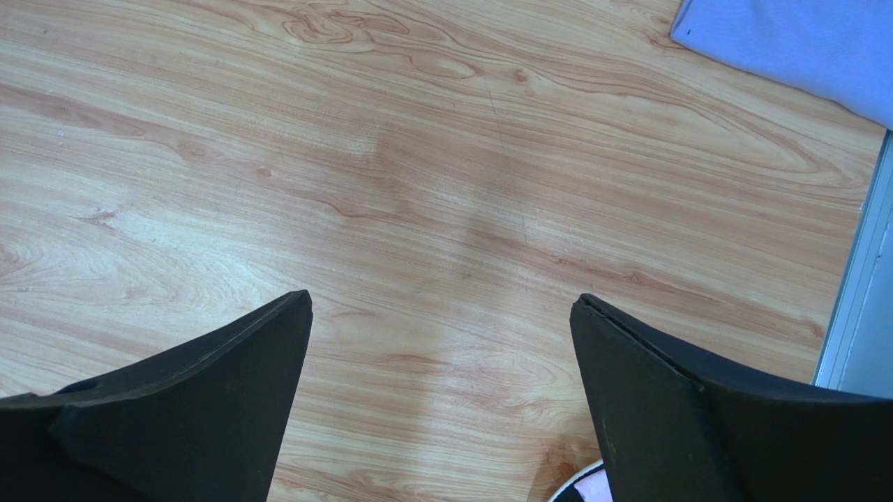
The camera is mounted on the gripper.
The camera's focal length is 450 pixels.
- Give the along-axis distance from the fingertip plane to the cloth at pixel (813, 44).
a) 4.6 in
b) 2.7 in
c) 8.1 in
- c
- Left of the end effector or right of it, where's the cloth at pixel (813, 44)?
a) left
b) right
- b
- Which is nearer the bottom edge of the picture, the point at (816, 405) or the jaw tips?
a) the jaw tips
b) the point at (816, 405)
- b
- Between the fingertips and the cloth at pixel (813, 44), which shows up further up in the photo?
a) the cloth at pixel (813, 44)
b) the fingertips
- a
